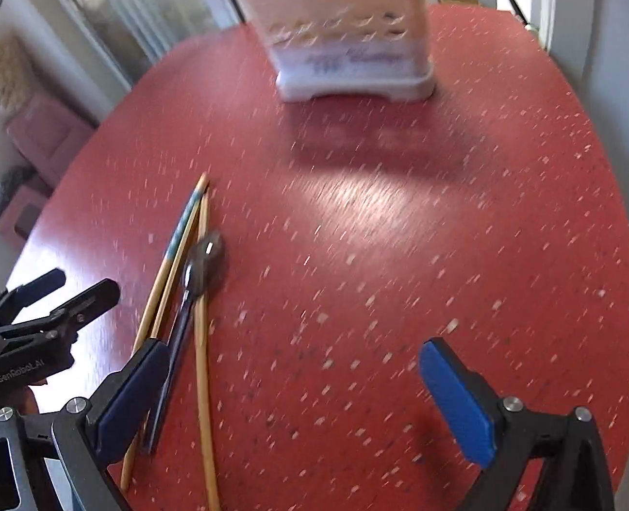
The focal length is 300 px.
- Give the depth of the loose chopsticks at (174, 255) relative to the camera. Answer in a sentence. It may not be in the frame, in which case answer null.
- It's roughly 8.4 inches from the lens.
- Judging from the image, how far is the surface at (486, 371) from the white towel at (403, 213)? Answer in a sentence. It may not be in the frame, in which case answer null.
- null
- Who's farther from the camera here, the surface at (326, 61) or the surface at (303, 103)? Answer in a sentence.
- It's the surface at (303, 103).
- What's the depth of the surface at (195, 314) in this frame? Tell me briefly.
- Approximately 7.3 inches.
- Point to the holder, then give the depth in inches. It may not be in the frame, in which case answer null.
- (345, 36), 7.7 inches
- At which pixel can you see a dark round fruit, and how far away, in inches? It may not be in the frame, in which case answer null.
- null
